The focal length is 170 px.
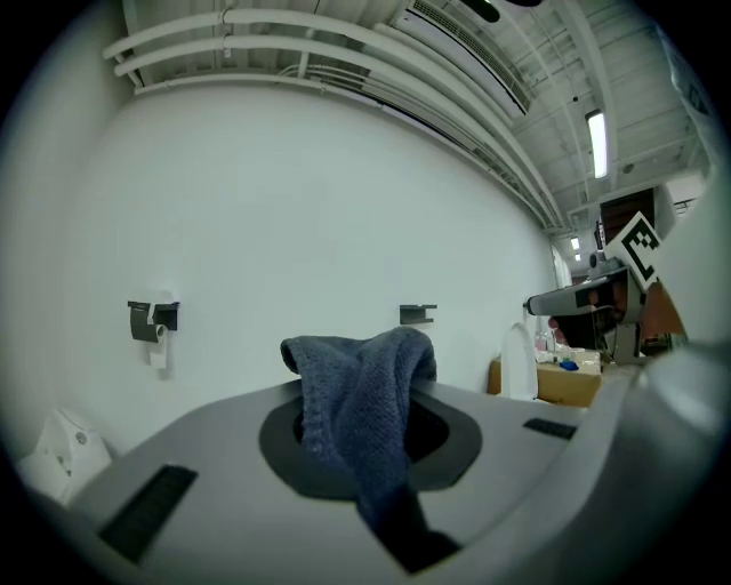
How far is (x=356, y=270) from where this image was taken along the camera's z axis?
762 millimetres

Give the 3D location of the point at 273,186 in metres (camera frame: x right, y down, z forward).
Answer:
(-0.402, -0.451, 0.637)

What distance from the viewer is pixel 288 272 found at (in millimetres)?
641

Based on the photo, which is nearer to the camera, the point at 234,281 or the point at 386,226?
the point at 234,281

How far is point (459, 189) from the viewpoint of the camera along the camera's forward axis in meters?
1.215

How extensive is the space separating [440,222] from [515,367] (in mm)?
1013

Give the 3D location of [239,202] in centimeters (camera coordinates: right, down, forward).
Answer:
(-52.0, -35.8, 57.3)

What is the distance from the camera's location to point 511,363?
0.736m

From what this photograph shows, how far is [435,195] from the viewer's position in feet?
3.472

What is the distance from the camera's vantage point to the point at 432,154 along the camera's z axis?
1.134 metres

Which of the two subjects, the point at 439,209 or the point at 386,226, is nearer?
the point at 386,226

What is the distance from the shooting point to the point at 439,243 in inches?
39.58

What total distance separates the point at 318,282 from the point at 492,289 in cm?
135.7

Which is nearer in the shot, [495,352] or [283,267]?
[283,267]

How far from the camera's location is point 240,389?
51.2cm

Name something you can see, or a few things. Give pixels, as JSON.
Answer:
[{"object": "blue cloth", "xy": [368, 383]}]

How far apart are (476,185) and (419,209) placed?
101.2 cm

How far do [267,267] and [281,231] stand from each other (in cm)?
16.1
